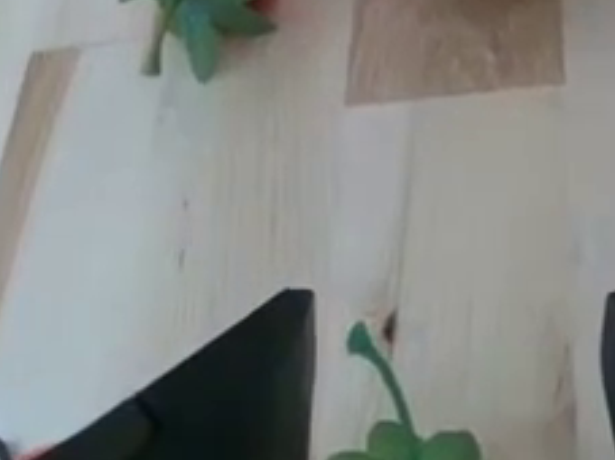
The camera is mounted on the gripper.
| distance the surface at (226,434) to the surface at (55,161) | 15.3cm |
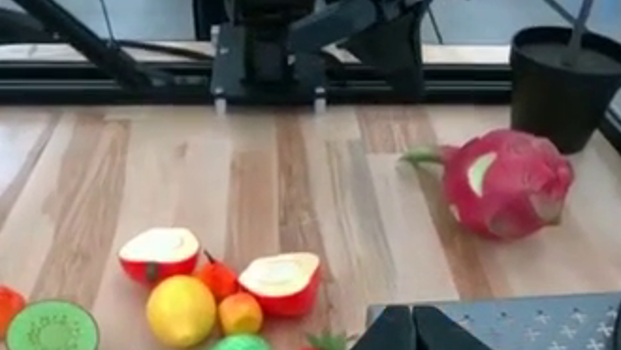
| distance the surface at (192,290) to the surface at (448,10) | 331.0cm |
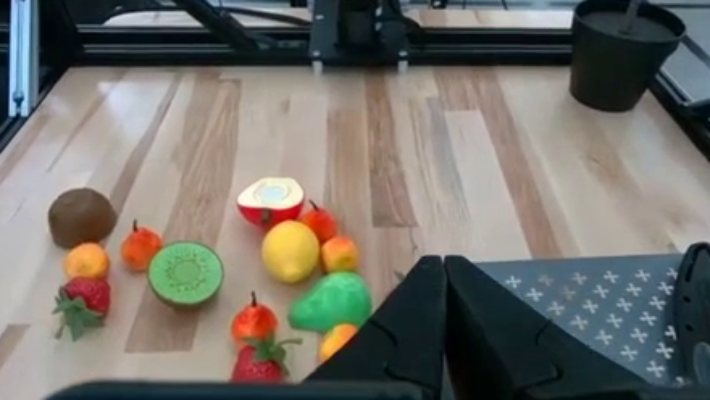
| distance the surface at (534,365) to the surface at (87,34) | 75.6cm |
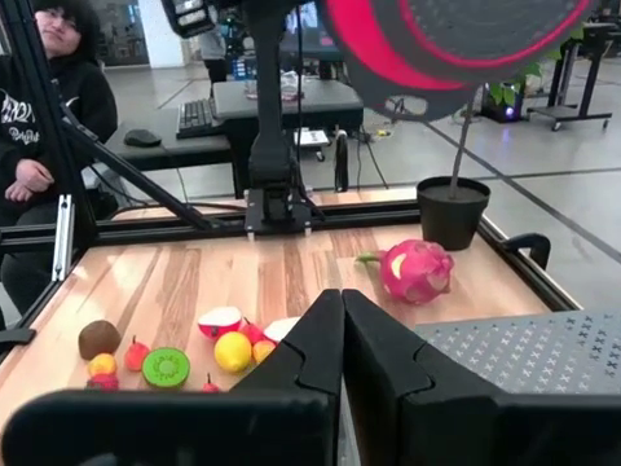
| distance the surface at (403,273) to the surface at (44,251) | 64.9cm |
